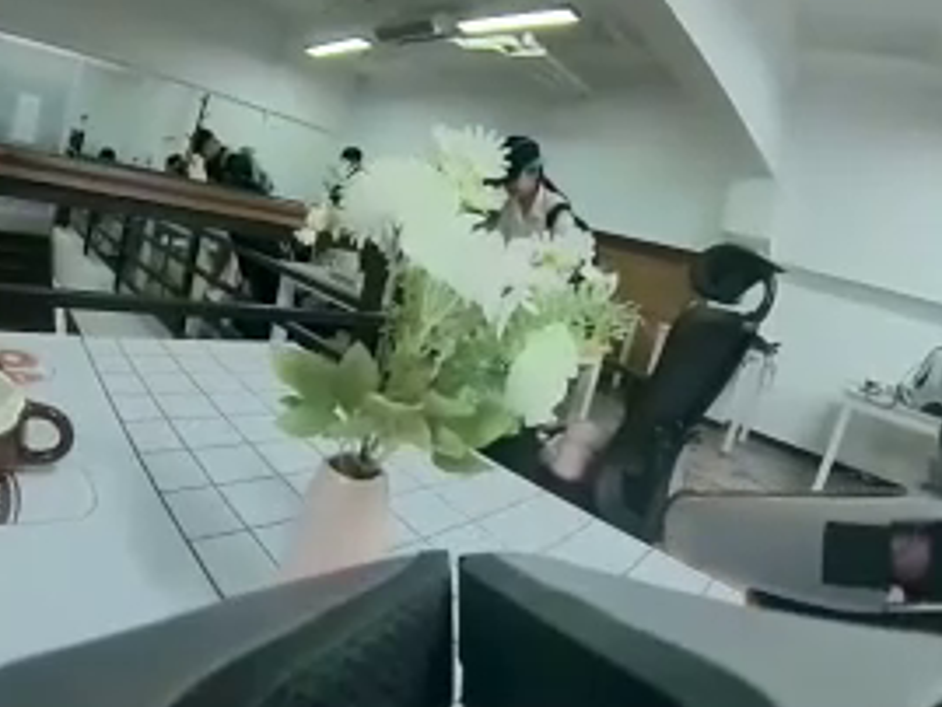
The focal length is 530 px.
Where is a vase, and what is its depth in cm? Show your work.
Position in the image: (344, 512)
Opposite edges: (301, 518), (391, 536)
Size in the image = √((391 - 301)² + (536 - 518)²) = 92 px
True size ≈ 4.9 cm
Depth = focal length × true size / size in the image = 530 × 4.9 / 92 = 28.2 cm
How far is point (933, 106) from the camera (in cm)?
302.1
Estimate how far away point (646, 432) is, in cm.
124.7
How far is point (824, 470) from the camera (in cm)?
287.2
